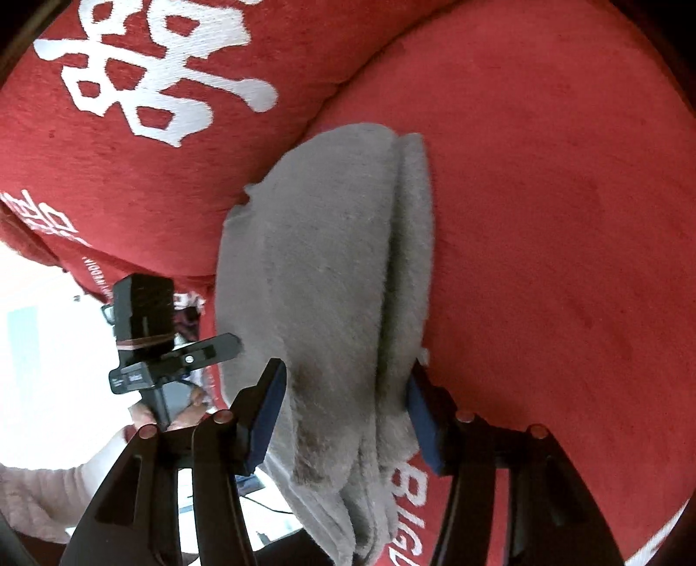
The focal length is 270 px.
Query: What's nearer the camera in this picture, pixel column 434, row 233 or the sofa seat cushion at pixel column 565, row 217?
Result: sofa seat cushion at pixel column 565, row 217
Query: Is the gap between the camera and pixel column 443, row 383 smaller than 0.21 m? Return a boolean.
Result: True
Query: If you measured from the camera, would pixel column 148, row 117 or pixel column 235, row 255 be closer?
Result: pixel column 148, row 117
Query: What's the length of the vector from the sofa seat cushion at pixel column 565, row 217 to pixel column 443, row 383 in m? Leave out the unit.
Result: 0.09
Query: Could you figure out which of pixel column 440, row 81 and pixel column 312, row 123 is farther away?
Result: pixel column 312, row 123
